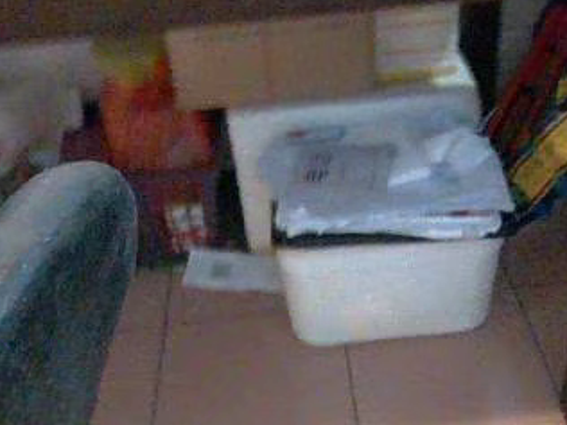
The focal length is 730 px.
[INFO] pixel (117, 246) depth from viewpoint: 10 centimetres.
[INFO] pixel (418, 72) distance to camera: 113 centimetres.
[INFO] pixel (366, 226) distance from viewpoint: 96 centimetres.
